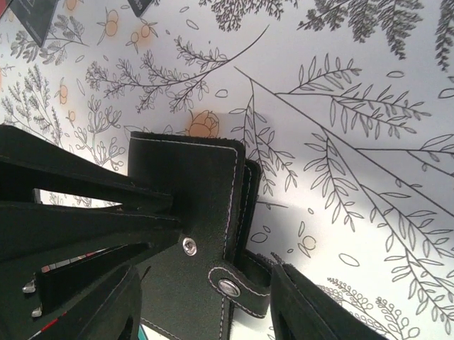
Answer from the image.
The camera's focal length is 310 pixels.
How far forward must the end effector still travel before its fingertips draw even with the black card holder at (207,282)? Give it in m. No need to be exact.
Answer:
Estimated 0.03 m.
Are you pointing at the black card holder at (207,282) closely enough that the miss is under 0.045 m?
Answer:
Yes
